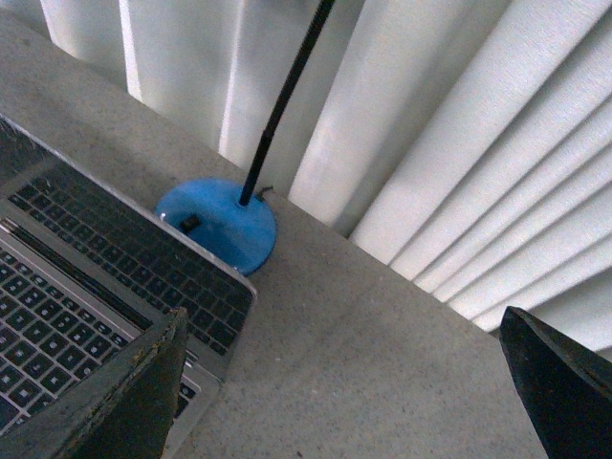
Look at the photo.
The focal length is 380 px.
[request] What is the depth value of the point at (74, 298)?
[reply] 35.1 cm
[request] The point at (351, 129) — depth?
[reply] 38.4 cm
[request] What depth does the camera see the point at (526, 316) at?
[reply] 9.2 cm
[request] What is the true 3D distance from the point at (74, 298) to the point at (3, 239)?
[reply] 9.5 cm
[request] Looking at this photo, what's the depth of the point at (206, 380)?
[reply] 34.1 cm
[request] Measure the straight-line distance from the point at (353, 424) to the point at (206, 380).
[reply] 14.6 cm
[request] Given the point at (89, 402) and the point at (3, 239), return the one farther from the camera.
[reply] the point at (3, 239)
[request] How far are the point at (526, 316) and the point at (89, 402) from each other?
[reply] 9.5 cm
